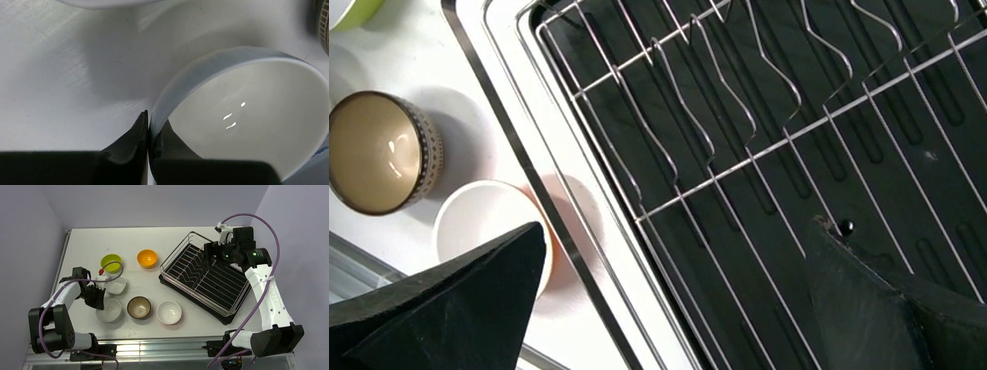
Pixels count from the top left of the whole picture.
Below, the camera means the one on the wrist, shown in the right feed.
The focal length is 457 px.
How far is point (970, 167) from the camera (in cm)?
30.6
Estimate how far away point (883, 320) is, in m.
0.09
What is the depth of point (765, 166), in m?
0.33
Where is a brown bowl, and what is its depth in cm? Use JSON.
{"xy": [375, 151], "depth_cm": 44.6}
